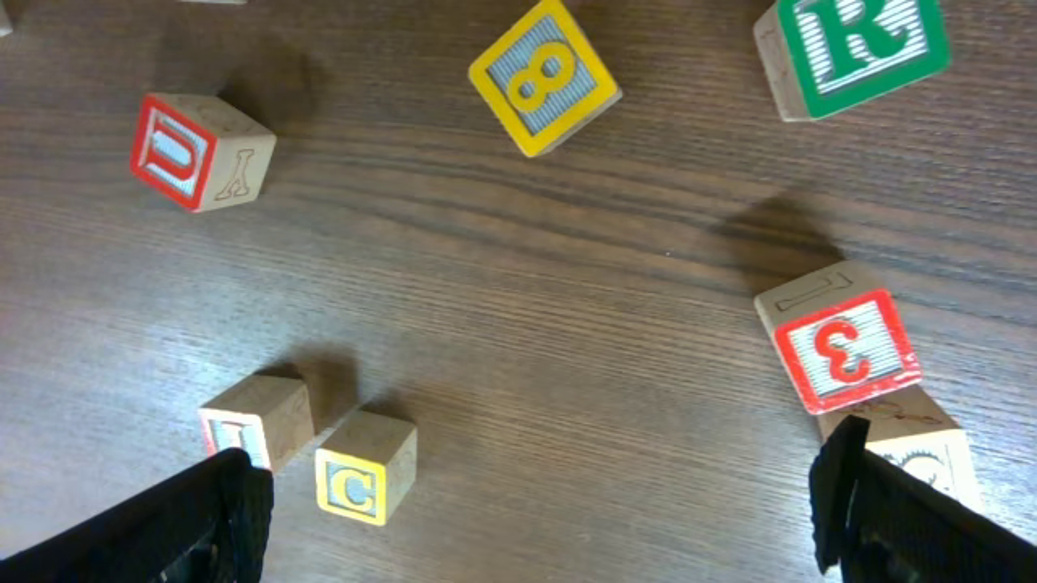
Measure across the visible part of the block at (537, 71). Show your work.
Physical size ≈ 3.1 cm
Opposite edges: (507, 31), (579, 126)
Size in pixels = √((579 - 507)² + (126 - 31)²) = 119 px
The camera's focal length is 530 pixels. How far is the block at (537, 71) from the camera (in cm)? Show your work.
Distance = focal length · physical size / size in pixels = 530 · 3.1 / 119 = 13.8 cm
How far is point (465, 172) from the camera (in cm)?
18.5
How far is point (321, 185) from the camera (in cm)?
20.0
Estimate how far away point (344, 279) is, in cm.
20.9
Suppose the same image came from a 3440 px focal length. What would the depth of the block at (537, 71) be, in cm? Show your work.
Distance = focal length · physical size / size in pixels = 3440 · 3.1 / 119 = 89.6 cm
